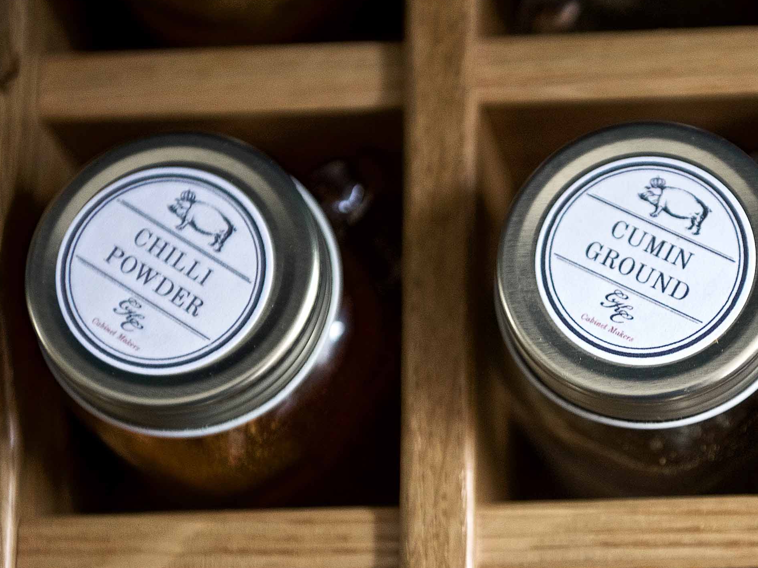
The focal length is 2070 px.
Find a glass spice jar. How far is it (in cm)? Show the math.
Pixel: (662, 312)
Opposite edges: (641, 123), (687, 492)
Apparent span = √((687 − 641)² + (492 − 123)²) = 372 px
True span ≈ 7.1 cm
Depth = focal length × true span / apparent span = 2070 × 7.1 / 372 = 39.5 cm
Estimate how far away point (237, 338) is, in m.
0.393
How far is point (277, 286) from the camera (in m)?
0.398
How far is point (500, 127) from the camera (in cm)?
43.3
